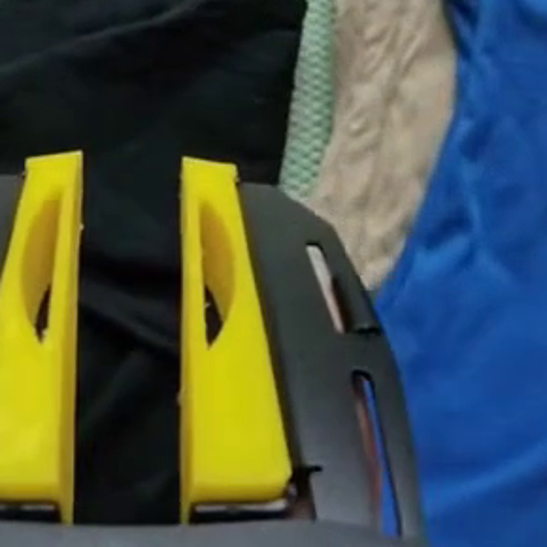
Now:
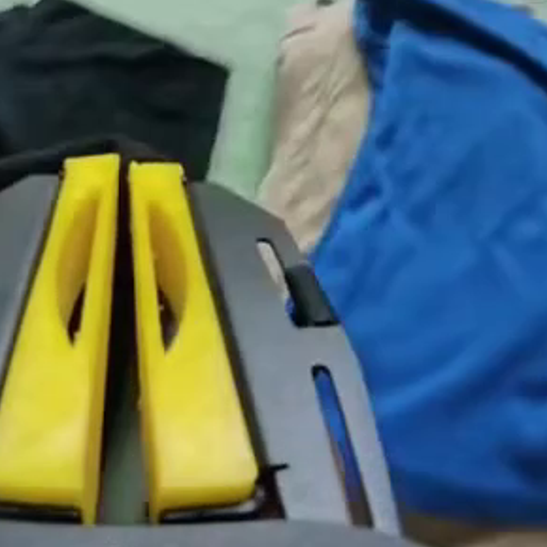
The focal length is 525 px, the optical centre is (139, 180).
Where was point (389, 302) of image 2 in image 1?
[465, 368]
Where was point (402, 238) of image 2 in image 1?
[490, 281]
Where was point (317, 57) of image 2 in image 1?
out of view
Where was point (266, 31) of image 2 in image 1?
out of view
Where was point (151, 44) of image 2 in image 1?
out of view
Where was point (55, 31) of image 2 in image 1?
out of view
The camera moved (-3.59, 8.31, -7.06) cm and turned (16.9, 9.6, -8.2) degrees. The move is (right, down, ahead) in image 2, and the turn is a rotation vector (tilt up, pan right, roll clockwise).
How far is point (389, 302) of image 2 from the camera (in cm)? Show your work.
Same point in image 1: (465, 368)
Lens distortion: too large to triangulate
Depth: about 23.6 cm
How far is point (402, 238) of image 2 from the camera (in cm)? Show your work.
Same point in image 1: (490, 281)
Lens distortion: too large to triangulate
Depth: about 25.2 cm
